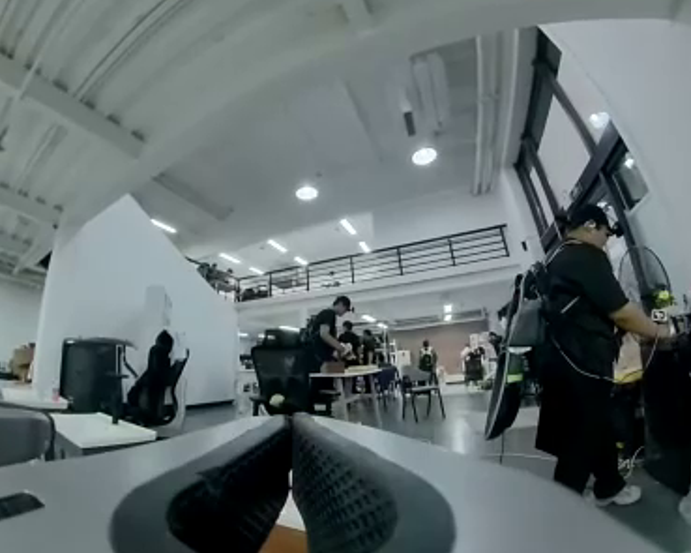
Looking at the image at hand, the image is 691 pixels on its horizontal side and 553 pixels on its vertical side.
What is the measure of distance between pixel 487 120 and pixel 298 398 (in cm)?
565.0

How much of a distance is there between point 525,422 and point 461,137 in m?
5.744

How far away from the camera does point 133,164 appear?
183.8 centimetres

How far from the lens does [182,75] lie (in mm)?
1431

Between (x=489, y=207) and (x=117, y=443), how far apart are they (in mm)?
7987

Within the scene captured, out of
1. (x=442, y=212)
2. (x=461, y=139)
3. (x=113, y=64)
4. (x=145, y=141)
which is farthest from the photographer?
(x=442, y=212)

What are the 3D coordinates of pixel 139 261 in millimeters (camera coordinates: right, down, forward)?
(-3023, -228, 3507)

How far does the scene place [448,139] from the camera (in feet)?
19.962

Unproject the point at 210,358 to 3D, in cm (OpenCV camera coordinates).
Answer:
(-263.7, 166.4, 508.5)

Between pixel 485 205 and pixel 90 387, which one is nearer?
pixel 90 387

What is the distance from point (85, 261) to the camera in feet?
8.261

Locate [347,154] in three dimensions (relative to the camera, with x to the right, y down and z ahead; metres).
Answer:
(0.106, -2.992, 6.714)

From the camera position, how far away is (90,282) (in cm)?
255.2

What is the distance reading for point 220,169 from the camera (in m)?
6.501

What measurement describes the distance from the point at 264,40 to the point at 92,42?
3.571ft

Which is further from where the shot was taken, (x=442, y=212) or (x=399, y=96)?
(x=442, y=212)

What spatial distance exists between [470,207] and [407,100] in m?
3.435

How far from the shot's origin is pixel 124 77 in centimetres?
129.9

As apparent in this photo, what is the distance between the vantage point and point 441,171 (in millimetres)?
6996

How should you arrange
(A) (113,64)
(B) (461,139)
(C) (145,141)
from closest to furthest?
(A) (113,64) → (C) (145,141) → (B) (461,139)

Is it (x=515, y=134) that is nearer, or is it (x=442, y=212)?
(x=515, y=134)

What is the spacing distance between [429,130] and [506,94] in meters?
1.867

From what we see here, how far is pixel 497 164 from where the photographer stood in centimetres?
593.6
